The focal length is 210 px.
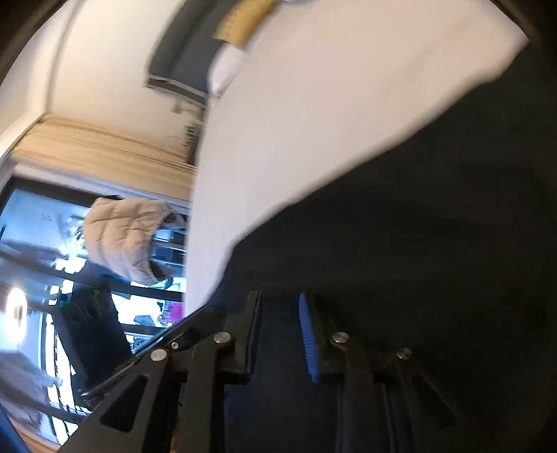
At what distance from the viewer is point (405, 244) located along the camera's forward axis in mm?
137

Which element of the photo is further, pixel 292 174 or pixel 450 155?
pixel 292 174

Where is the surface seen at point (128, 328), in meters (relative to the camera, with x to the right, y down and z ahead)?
(-1.056, 0.620, 1.094)

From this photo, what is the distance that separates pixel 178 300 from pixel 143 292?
27.5 centimetres

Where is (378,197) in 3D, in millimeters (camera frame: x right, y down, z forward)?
(78, -33, 163)

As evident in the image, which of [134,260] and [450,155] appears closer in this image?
[450,155]

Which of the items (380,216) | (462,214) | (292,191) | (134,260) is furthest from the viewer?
(134,260)

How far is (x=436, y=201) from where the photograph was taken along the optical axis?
0.406ft

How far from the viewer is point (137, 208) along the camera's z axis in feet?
3.60

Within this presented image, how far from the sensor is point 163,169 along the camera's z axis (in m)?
1.81

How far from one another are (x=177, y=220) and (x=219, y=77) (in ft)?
3.34

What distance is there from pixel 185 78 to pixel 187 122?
0.57m

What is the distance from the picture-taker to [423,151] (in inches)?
5.37

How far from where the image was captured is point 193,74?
54.43 inches

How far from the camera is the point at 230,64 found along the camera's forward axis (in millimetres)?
1035

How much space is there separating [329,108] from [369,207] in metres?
0.17

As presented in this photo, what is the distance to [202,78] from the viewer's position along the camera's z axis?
144.0cm

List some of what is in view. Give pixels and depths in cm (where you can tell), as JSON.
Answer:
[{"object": "beige jacket", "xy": [122, 240], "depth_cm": 99.6}, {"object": "dark headboard", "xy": [188, 59]}, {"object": "window", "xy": [35, 261]}, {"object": "bed", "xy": [331, 104], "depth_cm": 25.4}, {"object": "pants", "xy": [417, 261]}]
